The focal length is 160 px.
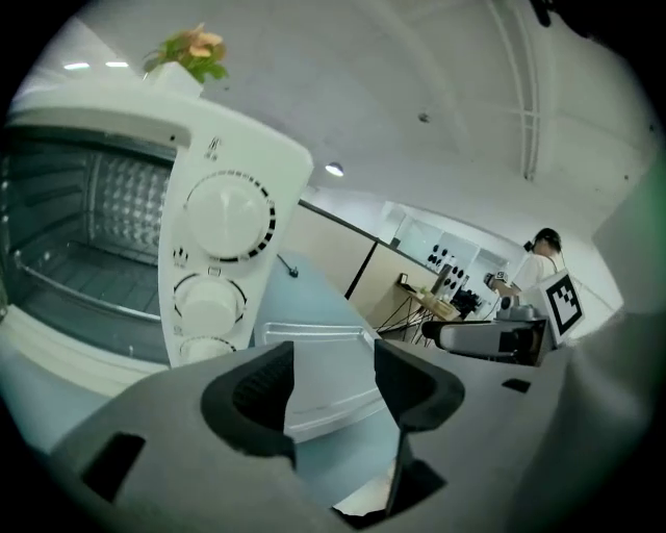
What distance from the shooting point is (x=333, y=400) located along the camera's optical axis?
0.207 m

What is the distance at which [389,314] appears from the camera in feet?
5.642

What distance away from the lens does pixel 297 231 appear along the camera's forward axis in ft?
2.509

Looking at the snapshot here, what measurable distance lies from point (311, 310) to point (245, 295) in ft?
1.091

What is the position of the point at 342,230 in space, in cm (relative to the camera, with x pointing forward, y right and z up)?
(89.5, 6.6, 19.8)

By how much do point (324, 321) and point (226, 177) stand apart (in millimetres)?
388

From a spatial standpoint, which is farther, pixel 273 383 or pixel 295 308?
pixel 295 308

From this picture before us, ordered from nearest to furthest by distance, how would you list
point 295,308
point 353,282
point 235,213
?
point 235,213
point 295,308
point 353,282

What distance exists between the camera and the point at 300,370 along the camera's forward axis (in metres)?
0.238

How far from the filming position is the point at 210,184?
63 millimetres

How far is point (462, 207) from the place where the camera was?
2232 millimetres

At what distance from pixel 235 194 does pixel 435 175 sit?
12.207ft

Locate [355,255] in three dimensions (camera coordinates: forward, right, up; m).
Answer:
(1.045, 0.161, 0.061)

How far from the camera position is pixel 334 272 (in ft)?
3.344

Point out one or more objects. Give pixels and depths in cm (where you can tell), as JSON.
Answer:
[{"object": "tray", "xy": [331, 358], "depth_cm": 29.2}, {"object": "wire rack", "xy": [74, 287]}]

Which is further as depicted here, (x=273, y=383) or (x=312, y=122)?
(x=312, y=122)

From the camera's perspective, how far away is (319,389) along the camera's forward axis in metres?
0.217

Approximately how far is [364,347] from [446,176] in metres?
3.534
